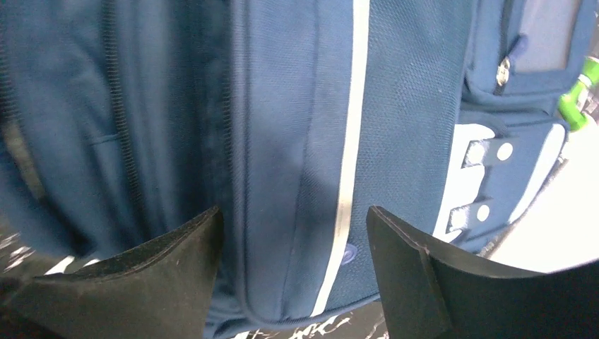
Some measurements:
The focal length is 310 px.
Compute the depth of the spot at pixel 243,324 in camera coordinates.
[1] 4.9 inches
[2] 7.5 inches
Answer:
[2]
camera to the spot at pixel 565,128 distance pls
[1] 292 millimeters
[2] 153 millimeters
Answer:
[1]
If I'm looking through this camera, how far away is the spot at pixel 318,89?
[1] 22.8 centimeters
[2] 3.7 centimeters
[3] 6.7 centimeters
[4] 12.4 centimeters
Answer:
[4]
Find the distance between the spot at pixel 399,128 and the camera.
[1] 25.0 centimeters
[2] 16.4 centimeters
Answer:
[2]
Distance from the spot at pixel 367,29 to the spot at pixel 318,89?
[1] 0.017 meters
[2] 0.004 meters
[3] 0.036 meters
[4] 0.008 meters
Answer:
[3]
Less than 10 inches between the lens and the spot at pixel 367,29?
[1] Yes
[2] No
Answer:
[1]
